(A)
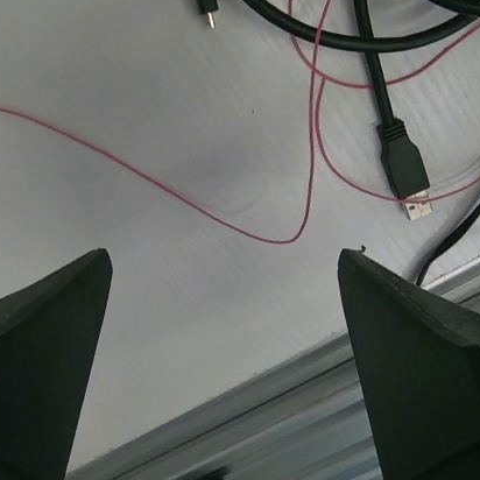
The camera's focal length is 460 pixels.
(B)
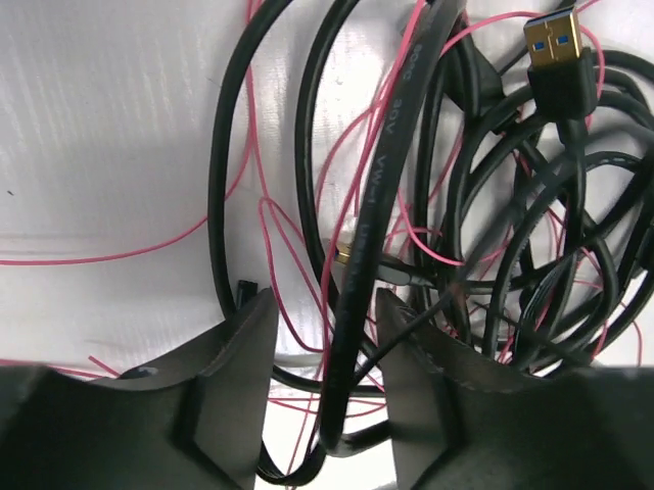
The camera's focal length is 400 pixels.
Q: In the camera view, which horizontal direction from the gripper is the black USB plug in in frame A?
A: right
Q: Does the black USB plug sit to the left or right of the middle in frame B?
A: right
